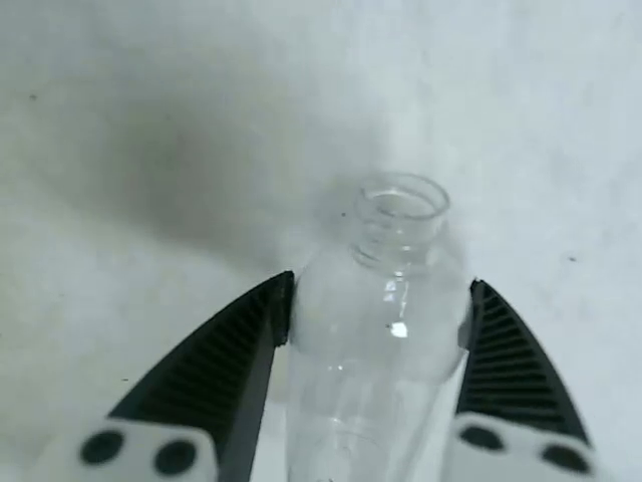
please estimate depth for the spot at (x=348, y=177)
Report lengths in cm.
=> The camera is 12.4 centimetres from the spot at (x=348, y=177).
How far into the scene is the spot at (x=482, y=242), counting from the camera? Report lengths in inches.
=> About 5.0 inches from the camera.
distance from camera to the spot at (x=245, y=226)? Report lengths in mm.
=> 135 millimetres.
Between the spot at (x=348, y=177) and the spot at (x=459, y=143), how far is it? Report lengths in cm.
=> The distance is about 3.0 centimetres.
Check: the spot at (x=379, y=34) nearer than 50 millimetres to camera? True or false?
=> false
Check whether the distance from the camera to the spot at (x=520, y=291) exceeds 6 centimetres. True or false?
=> true
